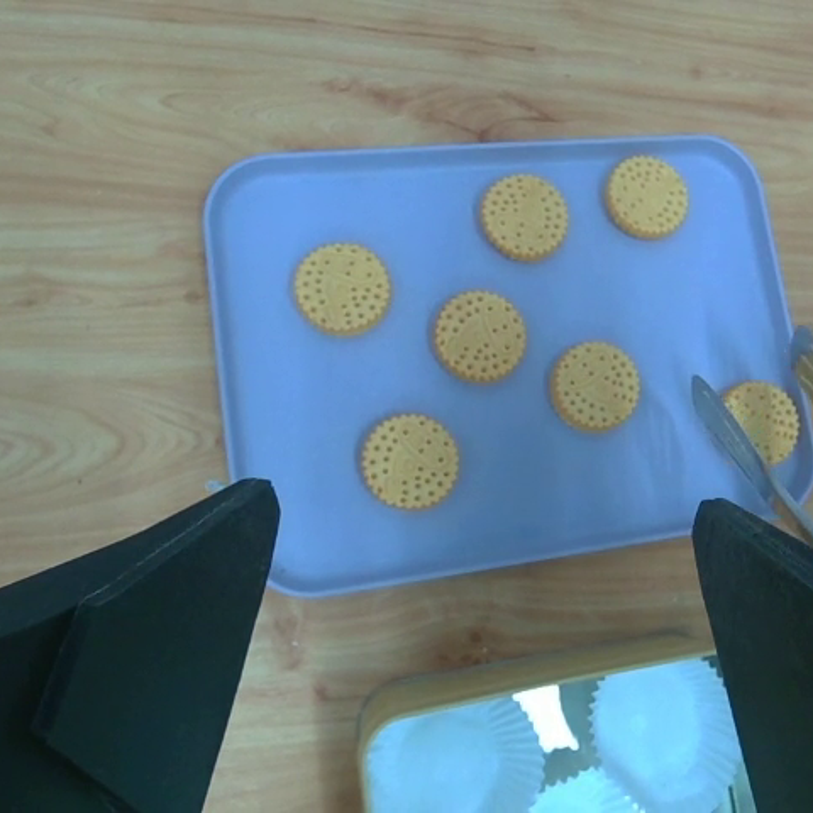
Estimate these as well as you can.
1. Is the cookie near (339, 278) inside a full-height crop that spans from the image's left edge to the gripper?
yes
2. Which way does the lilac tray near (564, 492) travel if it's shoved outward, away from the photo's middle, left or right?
right
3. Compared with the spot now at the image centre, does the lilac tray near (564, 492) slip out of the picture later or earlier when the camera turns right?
later
